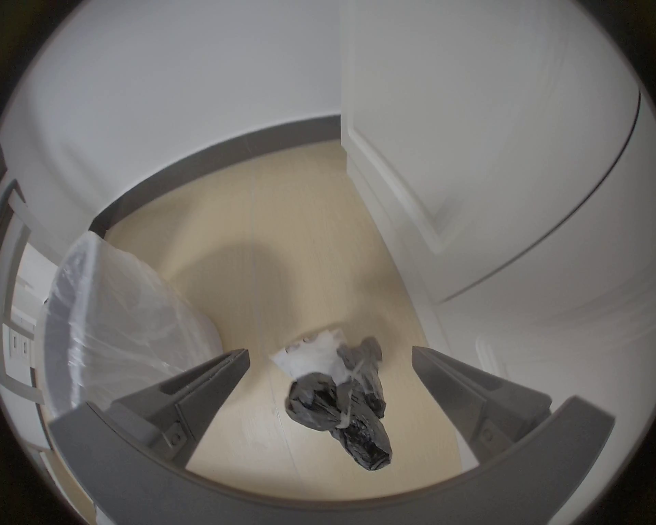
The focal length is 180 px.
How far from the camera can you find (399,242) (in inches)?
10.79

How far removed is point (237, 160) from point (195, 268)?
396 mm

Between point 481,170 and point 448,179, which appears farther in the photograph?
point 448,179

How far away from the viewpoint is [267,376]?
246 mm

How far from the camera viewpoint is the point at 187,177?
1.573 ft

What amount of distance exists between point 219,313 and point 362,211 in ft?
1.20

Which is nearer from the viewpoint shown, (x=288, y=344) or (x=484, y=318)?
(x=484, y=318)

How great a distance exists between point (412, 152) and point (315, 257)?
239mm

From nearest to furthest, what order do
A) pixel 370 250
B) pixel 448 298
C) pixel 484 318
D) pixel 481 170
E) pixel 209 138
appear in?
pixel 481 170 → pixel 484 318 → pixel 448 298 → pixel 370 250 → pixel 209 138

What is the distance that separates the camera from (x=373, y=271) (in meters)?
0.32

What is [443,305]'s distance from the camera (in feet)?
0.60

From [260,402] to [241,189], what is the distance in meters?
0.51

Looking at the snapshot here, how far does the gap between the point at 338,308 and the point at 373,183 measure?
218mm

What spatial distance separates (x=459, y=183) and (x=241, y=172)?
58.1cm

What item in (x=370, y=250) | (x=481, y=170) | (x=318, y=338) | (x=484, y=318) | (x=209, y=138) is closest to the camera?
(x=481, y=170)

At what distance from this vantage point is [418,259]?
216 millimetres

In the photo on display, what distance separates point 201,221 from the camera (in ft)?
1.33

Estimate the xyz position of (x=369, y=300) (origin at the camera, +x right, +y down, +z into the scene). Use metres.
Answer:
(0.070, 0.063, 0.298)

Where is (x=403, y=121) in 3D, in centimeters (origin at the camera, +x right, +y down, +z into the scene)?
(8.1, -15.5, 15.1)

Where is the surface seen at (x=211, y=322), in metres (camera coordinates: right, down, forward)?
(-0.212, 0.107, 0.275)

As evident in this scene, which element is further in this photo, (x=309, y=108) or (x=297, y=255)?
(x=309, y=108)

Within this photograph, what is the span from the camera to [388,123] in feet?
0.58

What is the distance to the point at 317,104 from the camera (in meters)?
0.42
